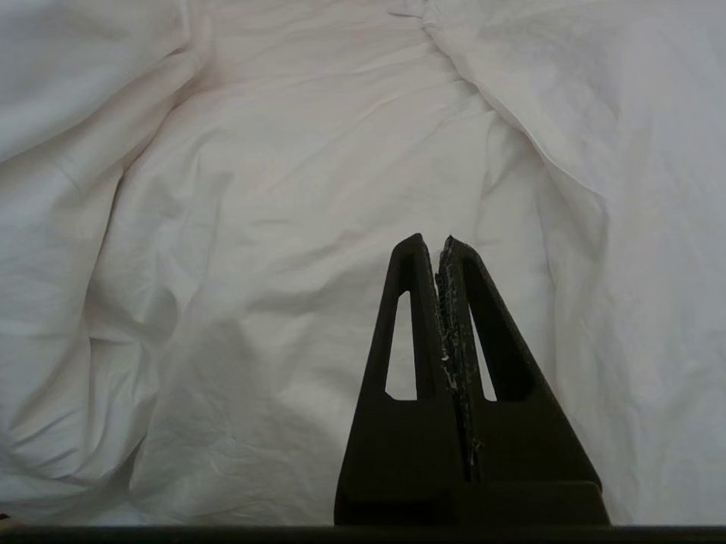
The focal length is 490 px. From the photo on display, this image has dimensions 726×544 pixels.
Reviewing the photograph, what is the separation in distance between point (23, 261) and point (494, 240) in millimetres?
309

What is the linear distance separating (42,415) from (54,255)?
4.35 inches

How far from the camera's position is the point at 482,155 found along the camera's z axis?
0.332 metres

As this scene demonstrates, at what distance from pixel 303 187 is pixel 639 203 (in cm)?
21.5

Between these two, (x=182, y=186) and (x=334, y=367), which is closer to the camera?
(x=334, y=367)

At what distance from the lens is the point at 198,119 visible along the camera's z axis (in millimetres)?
401

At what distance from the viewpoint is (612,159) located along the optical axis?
28.8 centimetres

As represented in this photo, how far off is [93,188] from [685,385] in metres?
0.395

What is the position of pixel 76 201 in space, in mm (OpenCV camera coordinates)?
(-193, -48, 344)

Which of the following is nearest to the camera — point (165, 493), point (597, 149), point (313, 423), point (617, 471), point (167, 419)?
point (617, 471)

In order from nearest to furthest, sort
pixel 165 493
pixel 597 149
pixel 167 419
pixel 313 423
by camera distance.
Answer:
pixel 597 149 → pixel 313 423 → pixel 167 419 → pixel 165 493

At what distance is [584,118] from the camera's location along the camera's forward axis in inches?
12.32

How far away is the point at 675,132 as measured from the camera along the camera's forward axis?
28.9cm

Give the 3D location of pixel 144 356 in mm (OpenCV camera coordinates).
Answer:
(-174, 68, 402)

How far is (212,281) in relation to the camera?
0.316 m

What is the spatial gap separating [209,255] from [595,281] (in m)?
0.244

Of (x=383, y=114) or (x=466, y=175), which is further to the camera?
(x=383, y=114)

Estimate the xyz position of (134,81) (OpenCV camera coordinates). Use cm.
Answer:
(-17.0, -14.2, 37.7)

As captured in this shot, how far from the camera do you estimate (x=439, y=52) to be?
1.802 ft

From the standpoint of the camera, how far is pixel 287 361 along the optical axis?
31.5 centimetres

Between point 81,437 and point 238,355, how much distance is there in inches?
6.05

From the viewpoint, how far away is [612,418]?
0.258 m

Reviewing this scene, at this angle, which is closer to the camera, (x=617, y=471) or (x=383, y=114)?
(x=617, y=471)
